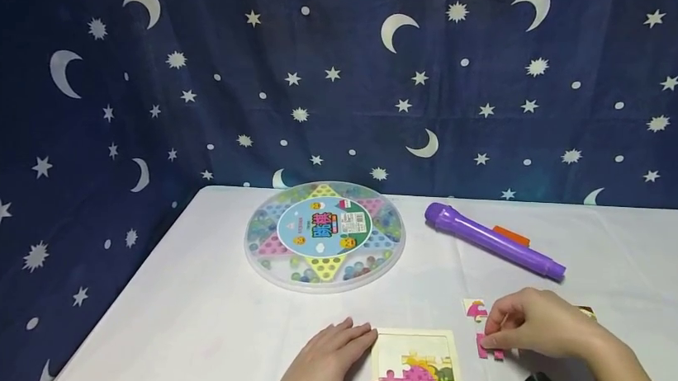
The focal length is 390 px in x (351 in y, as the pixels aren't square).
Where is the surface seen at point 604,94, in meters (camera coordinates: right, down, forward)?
(0.451, -0.181, 0.636)

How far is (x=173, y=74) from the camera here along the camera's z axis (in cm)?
69.2

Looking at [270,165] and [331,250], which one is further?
[270,165]

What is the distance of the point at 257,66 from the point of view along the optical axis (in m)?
0.67

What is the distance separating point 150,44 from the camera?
0.65 m

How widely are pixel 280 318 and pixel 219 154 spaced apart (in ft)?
1.36

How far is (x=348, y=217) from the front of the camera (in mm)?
720

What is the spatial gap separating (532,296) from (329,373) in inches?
10.12

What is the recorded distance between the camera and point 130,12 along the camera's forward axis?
0.58 meters

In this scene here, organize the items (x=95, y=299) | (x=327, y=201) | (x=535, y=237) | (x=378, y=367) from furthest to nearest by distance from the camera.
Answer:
(x=327, y=201) > (x=535, y=237) > (x=95, y=299) > (x=378, y=367)

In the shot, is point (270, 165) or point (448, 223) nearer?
point (448, 223)

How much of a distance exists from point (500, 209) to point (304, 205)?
0.37 meters

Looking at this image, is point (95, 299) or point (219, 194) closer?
point (95, 299)

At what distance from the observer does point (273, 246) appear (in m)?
0.67

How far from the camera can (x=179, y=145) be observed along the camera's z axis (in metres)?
0.78

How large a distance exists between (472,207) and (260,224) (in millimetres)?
400

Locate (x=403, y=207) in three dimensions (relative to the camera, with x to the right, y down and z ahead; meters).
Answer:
(0.124, 0.036, 0.751)

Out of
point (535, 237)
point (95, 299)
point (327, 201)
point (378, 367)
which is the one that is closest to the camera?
point (378, 367)

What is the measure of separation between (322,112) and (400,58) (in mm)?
182

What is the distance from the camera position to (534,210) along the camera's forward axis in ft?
2.41

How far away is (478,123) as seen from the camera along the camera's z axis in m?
0.69

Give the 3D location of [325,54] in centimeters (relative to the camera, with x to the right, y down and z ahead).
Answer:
(-2.4, -25.9, 64.1)

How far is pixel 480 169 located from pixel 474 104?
0.15 meters
